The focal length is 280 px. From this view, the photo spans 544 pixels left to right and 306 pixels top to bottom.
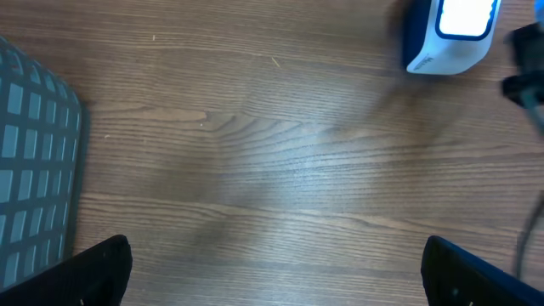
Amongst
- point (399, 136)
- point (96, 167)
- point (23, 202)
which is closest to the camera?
point (23, 202)

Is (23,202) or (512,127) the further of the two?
(512,127)

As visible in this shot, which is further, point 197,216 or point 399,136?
point 399,136

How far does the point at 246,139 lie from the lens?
0.38 m

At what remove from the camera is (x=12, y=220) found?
24.3cm

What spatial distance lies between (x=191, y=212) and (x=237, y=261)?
0.09 m

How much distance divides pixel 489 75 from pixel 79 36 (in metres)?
0.60

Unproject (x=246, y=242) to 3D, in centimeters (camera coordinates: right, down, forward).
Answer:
(-3.7, 12.0, 37.2)

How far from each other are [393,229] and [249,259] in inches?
8.11

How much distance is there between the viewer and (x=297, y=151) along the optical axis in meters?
0.39

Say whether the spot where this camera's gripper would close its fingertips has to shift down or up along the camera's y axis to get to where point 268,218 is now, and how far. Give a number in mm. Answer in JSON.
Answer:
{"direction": "down", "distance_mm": 54}

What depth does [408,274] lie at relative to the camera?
15.07 inches

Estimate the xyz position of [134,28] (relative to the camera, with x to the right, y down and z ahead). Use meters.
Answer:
(-0.196, -0.177, 0.386)

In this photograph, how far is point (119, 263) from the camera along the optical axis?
3.42 inches

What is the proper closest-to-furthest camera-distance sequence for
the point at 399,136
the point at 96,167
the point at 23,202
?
1. the point at 23,202
2. the point at 96,167
3. the point at 399,136

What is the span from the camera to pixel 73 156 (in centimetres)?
34.0

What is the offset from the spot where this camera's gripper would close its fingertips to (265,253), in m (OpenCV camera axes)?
(-0.010, 0.101, 0.277)

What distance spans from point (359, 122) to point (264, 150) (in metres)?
0.14

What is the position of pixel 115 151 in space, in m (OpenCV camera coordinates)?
(-0.214, -0.003, 0.370)

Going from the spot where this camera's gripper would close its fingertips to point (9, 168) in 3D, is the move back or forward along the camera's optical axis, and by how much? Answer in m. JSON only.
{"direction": "forward", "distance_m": 0.138}

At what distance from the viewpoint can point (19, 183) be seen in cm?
24.8

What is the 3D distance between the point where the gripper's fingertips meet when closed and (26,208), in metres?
0.29

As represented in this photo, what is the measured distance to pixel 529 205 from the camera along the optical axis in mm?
405

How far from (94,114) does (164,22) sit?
161mm

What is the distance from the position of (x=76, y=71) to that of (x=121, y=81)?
0.205 feet

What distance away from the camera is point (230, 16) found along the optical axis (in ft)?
1.30
